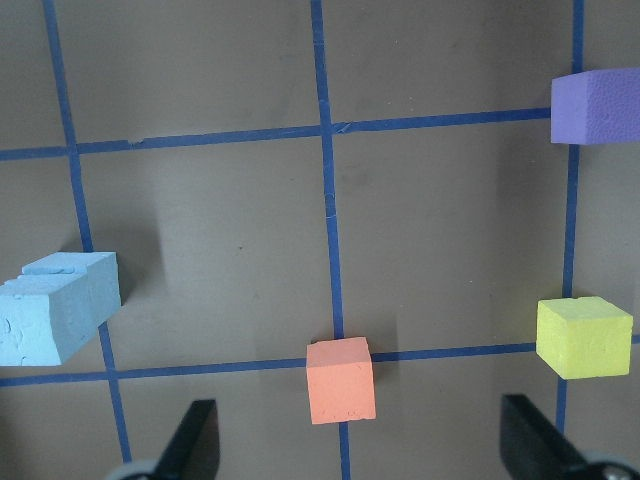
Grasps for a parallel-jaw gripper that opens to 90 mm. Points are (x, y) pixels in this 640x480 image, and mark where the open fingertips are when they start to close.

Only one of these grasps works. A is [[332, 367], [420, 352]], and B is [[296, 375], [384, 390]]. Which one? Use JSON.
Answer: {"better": "B", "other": "finger_hits_object"}

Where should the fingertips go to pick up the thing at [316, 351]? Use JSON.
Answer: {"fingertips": [[299, 380], [381, 374]]}

